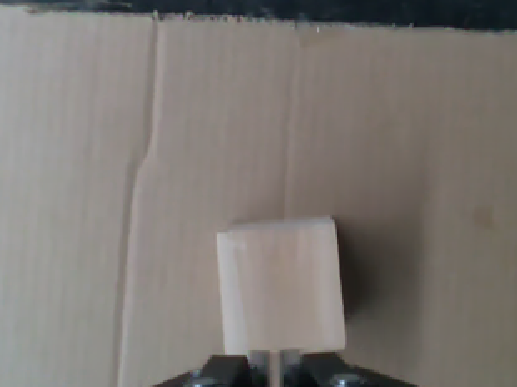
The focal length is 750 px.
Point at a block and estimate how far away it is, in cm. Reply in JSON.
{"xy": [277, 256], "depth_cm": 36.0}
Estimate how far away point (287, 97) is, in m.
0.42
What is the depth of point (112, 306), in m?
0.42
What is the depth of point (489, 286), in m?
0.42
